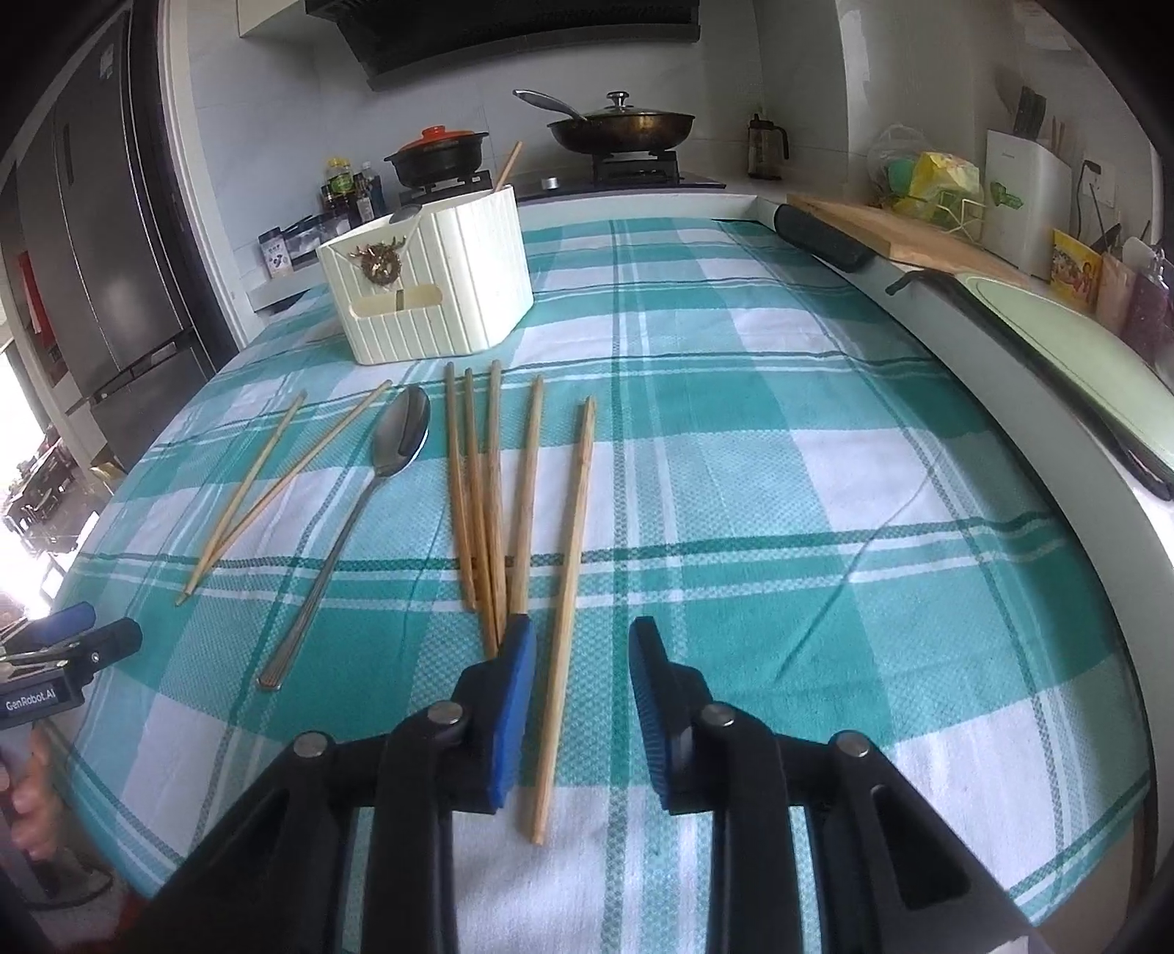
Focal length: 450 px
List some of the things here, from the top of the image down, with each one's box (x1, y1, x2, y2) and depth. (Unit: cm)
- glass kettle: [748, 113, 790, 180], 79.3 cm
- black pot: [385, 126, 488, 188], 72.6 cm
- white utensil holder: [318, 186, 533, 365], 29.1 cm
- wooden chopstick: [484, 360, 506, 649], 21.5 cm
- wooden chopstick: [445, 362, 476, 611], 23.4 cm
- wooden chopstick: [464, 368, 499, 658], 19.2 cm
- wooden chopstick: [508, 375, 544, 613], 18.4 cm
- metal spoon: [258, 385, 430, 691], 25.5 cm

